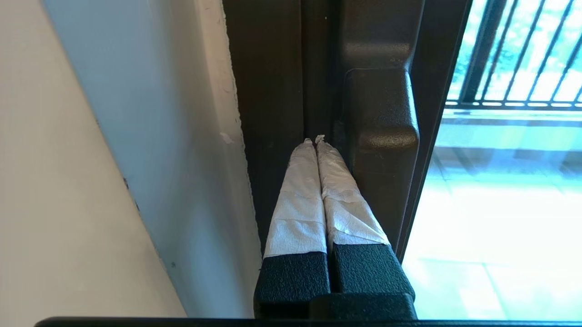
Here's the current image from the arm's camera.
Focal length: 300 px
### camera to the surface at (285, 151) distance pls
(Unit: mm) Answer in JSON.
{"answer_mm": 210}

